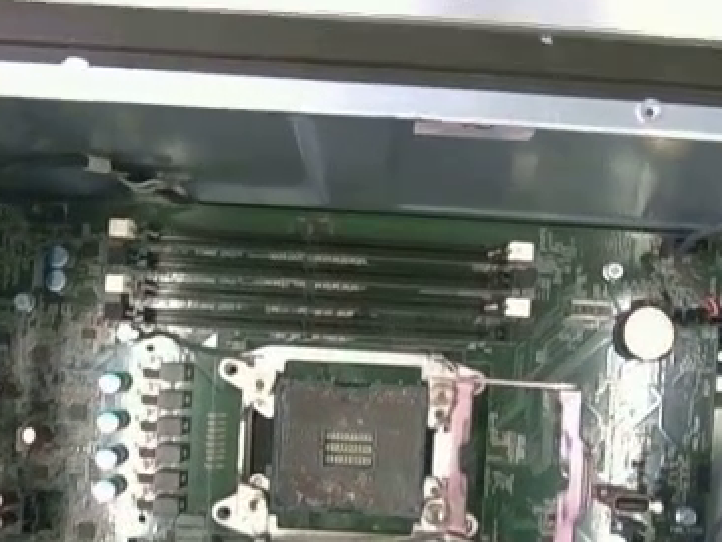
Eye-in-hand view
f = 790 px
With image rows numbered from the top starting at zero, is the row number of the coin battery at (647, 328) smaller than that of the black socket?

yes

If the arm carries something sideways from the black socket to the coin battery at (647, 328), which direction does it move across the picture, left or right?

right

If the coin battery at (647, 328) and the black socket were packed into a tray keeping their left-to-right order from the photo, which end would the black socket go in, right or left?

left

